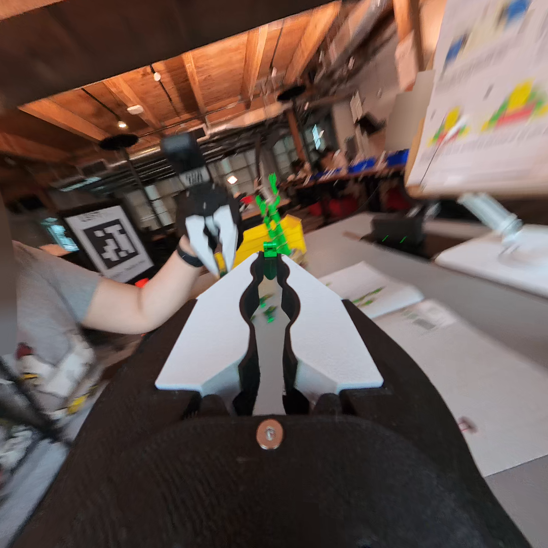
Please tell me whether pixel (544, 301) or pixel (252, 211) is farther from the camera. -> Pixel (252, 211)
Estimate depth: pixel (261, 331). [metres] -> About 0.41 m
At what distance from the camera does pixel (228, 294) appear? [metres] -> About 0.10 m
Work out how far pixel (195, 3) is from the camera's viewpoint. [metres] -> About 2.19 m
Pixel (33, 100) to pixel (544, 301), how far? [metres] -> About 3.70 m
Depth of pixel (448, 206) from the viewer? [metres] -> About 2.11 m
